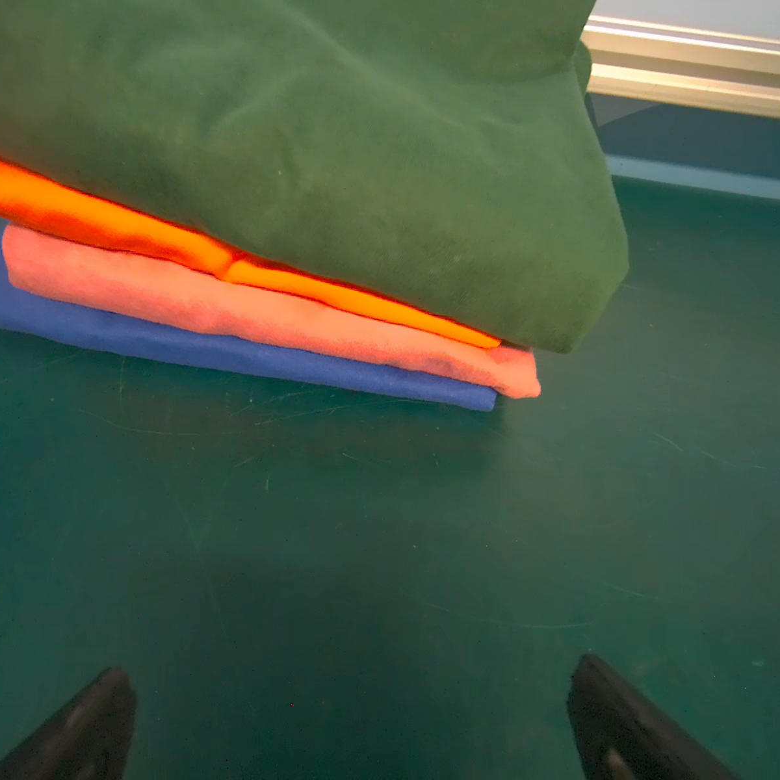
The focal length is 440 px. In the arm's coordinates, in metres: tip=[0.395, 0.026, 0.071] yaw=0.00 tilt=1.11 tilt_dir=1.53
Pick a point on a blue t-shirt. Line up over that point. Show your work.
Blue t-shirt: pixel (205, 348)
Where the gripper would land: (334, 686)
Error right in the picture ≈ -0.059 m
Error up in the picture ≈ 0.117 m
Picture right, in the arm's axes = (cos(yaw), sin(yaw)) = (cos(0.00), sin(0.00)) = (1.000, 0.000)
Picture up, in the arm's axes = (-sin(yaw), cos(yaw)) = (0.000, 1.000)
Move = error right · picture right + error up · picture up = -0.059 · (1.000, 0.000) + 0.117 · (0.000, 1.000) = (-0.059, 0.117) m
Goal = tip + move = (0.395, 0.026) + (-0.059, 0.117) = (0.336, 0.143) m
Distance to move = √((-0.059)² + 0.117²) = 0.131 m
Already lined up (within 0.02 m)? 0.131 ≥ 0.02, so no
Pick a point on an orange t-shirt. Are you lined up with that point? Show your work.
Orange t-shirt: pixel (110, 216)
Where the gripper would land: (334, 686)
Error right in the picture ≈ -0.086 m
Error up in the picture ≈ 0.129 m
Picture right, in the arm's axes = (cos(yaw), sin(yaw)) = (cos(0.00), sin(0.00)) = (1.000, 0.000)
Picture up, in the arm's axes = (-sin(yaw), cos(yaw)) = (0.000, 1.000)
Move = error right · picture right + error up · picture up = -0.086 · (1.000, 0.000) + 0.129 · (0.000, 1.000) = (-0.086, 0.129) m
Goal = tip + move = (0.395, 0.026) + (-0.086, 0.129) = (0.309, 0.155) m
Distance to move = √((-0.086)² + 0.129²) = 0.155 m
Lined up (within 0.02 m)? 0.155 ≥ 0.02, so no
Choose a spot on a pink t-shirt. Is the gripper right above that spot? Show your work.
Pink t-shirt: pixel (238, 304)
Where the gripper would land: (334, 686)
Error right in the picture ≈ -0.042 m
Error up in the picture ≈ 0.118 m
Picture right, in the arm's axes = (cos(yaw), sin(yaw)) = (cos(0.00), sin(0.00)) = (1.000, 0.000)
Picture up, in the arm's axes = (-sin(yaw), cos(yaw)) = (0.000, 1.000)
Move = error right · picture right + error up · picture up = -0.042 · (1.000, 0.000) + 0.118 · (0.000, 1.000) = (-0.042, 0.118) m
Goal = tip + move = (0.395, 0.026) + (-0.042, 0.118) = (0.353, 0.144) m
Distance to move = √((-0.042)² + 0.118²) = 0.125 m
Lined up (within 0.02 m)? 0.125 ≥ 0.02, so no
